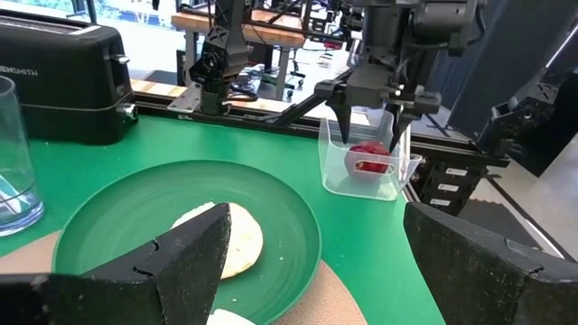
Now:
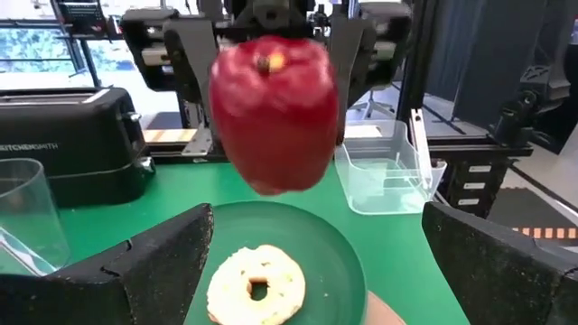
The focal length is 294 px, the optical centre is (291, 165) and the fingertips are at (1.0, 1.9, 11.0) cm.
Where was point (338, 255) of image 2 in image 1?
[300, 223]
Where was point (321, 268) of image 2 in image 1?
[282, 234]
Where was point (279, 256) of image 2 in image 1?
[243, 216]
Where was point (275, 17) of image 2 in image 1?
out of view
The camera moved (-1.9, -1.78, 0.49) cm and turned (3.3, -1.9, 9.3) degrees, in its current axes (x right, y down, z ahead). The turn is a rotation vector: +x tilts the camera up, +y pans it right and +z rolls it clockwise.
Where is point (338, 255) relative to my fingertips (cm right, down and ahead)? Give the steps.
Match in image 1: (300, 223)
Lens distortion: small
Without the rotation = (300, 223) rotated by (-3.3, 1.9, -9.3) degrees = (321, 238)
Disparity in x = 321 - 338 = -17 px
Pixels from centre = 321 - 291 = 30 px
Depth = (focal length * move right - pixels from centre * move ahead) / disparity = (294 * (-1.9) - 30 * 0.49) / (-17) = (-558.6 - 14.7) / (-17) = -573.3 / (-17) = 33.7 cm
Right of the camera = (x - centre x) * depth / focal length = (338 - 291) * 33.7 / 294 = 5.4 cm
Down from the camera = (y - centre y) * depth / focal length = (255 - 165) * 33.7 / 294 = 10.3 cm
Offset = (right, down, depth) - fingertips = (5.4, 10.3, 33.7) - (1.0, 1.9, 11.0) = (4.4, 8.4, 22.7) cm
Between the fingers? no
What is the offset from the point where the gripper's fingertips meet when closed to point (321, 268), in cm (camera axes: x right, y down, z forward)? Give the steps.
Match in image 1: (282, 234)
Lens distortion: small
Without the rotation = (282, 234) rotated by (-3.3, 1.9, -9.3) degrees = (304, 252)
Disparity in x = 304 - 321 = -17 px
Pixels from centre = 304 - 291 = 13 px
Depth = (focal length * move right - pixels from centre * move ahead) / disparity = (294 * (-1.9) - 13 * 0.49) / (-17) = (-558.6 - 6.37) / (-17) = -564.97 / (-17) = 33.2 cm
Right of the camera = (x - centre x) * depth / focal length = (321 - 291) * 33.2 / 294 = 3.4 cm
Down from the camera = (y - centre y) * depth / focal length = (268 - 165) * 33.2 / 294 = 11.6 cm
Offset = (right, down, depth) - fingertips = (3.4, 11.6, 33.2) - (1.0, 1.9, 11.0) = (2.4, 9.7, 22.2) cm
Between the fingers? no
